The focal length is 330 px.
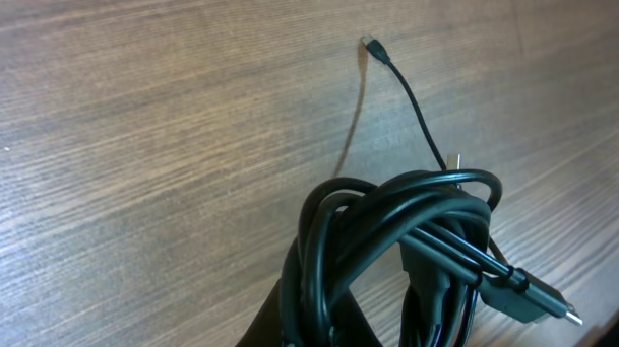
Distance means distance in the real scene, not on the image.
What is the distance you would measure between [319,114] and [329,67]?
3.7 centimetres

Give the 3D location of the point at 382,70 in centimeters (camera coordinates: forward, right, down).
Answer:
(26.6, 5.9, -8.3)

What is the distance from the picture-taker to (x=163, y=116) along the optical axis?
0.200m

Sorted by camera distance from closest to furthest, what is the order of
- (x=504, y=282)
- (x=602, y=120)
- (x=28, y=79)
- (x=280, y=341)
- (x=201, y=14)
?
(x=280, y=341) < (x=504, y=282) < (x=28, y=79) < (x=201, y=14) < (x=602, y=120)

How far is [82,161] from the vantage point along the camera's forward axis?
183mm

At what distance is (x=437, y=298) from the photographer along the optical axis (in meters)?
0.110

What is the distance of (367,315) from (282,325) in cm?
21.2

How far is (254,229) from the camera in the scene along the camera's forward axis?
22.2 centimetres

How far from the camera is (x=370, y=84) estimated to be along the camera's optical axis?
0.261 metres

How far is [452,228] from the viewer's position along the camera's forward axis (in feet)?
0.345

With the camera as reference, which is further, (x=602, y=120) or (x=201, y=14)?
(x=602, y=120)

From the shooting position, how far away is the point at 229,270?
0.703 feet

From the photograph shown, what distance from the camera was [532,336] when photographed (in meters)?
0.339

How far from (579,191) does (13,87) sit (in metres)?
0.515

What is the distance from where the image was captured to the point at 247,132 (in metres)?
0.221

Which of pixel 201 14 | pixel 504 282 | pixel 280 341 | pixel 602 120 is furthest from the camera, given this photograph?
pixel 602 120

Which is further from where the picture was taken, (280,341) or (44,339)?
(44,339)

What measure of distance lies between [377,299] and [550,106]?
11.38 inches

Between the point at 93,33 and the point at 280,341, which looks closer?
the point at 280,341

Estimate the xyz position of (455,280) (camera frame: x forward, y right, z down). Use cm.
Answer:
(11.1, 5.0, 3.7)

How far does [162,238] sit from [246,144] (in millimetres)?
78

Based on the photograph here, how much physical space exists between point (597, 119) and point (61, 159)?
532mm

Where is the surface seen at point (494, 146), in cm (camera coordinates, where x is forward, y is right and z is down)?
(31.8, 18.0, -2.6)
